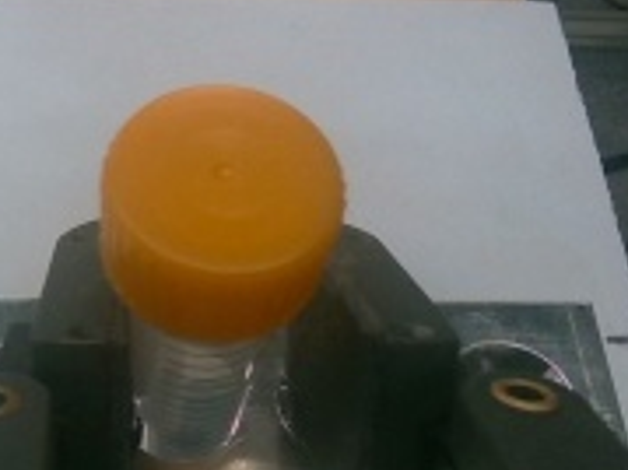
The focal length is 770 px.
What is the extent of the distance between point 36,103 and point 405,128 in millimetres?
114

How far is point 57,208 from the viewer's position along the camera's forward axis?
21.1 centimetres

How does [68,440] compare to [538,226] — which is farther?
[538,226]

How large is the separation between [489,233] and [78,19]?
0.150 meters

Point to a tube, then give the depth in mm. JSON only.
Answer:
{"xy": [219, 247], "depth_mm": 58}

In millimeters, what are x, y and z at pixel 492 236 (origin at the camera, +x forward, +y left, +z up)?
(225, -48, -1)

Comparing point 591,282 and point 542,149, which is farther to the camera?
point 542,149

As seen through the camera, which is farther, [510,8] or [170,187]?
[510,8]

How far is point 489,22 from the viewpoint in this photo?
0.902 feet

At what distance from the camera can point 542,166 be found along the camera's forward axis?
0.793 ft

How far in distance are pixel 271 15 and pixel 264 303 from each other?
0.221 m

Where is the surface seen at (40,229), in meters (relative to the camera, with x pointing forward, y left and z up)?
(0.206, 0.077, 0.002)

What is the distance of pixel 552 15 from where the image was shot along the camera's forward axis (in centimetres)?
28.1

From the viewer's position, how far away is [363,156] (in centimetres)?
23.6

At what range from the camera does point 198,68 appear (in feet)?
0.817

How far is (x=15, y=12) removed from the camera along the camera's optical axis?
0.254 m

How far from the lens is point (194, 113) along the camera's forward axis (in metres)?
0.062

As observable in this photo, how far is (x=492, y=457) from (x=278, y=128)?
0.106 feet
